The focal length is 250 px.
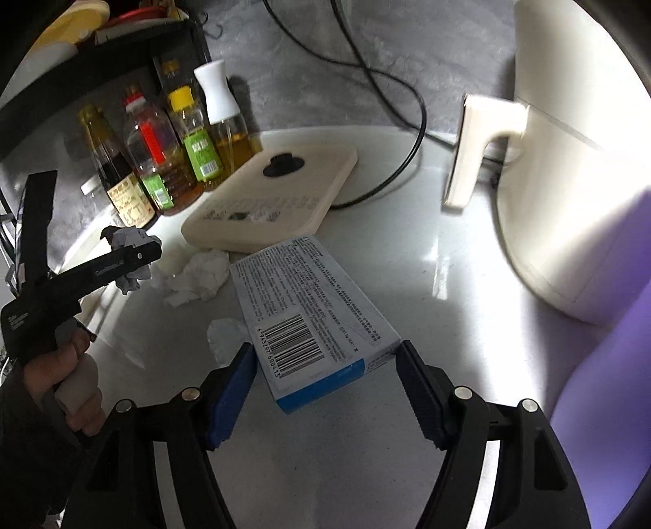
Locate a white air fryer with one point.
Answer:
[570,183]

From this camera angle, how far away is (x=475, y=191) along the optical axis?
260 millimetres

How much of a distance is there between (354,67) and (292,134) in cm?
15.6

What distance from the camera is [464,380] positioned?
13.4 cm

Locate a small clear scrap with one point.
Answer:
(224, 334)

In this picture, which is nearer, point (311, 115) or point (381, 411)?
point (381, 411)

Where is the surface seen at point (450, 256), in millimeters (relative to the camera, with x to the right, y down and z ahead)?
(110, -19, 201)

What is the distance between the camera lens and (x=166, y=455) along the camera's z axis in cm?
12.1

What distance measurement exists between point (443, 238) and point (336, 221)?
0.109 meters

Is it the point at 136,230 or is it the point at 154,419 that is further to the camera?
the point at 136,230

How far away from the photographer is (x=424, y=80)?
8.94 inches

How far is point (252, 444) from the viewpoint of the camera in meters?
0.128

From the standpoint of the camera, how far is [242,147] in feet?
1.145

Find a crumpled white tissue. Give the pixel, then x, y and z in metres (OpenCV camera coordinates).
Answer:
[199, 277], at (-0.117, -0.001, 0.214)

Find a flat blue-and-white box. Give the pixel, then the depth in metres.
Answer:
(309, 301), 0.129 metres

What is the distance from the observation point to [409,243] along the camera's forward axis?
0.220 m

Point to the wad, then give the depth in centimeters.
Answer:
(126, 236), 18.0 centimeters

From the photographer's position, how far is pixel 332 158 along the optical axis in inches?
11.86

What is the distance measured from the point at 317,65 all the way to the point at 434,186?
238mm

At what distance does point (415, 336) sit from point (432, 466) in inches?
3.49

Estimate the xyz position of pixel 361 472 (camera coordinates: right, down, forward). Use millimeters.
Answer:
(20, 110, 110)

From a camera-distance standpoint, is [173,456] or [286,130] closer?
[173,456]
